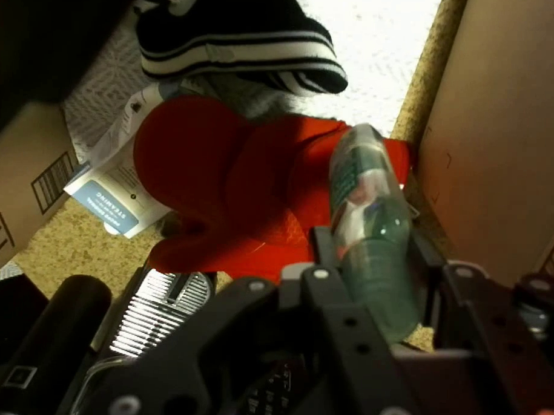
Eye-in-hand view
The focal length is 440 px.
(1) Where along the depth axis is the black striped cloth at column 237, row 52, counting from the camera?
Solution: 41.6cm
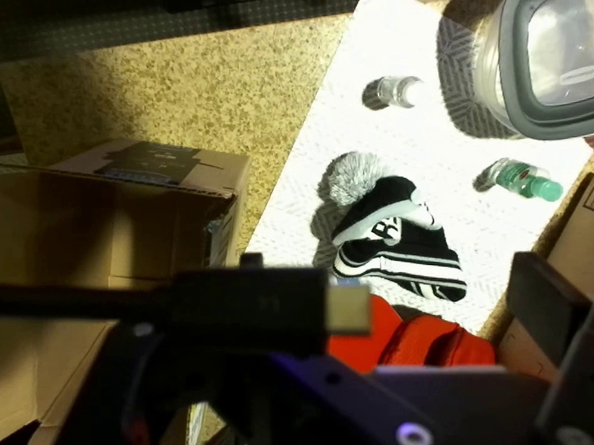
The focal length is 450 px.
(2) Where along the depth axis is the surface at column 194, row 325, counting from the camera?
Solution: 10.6cm
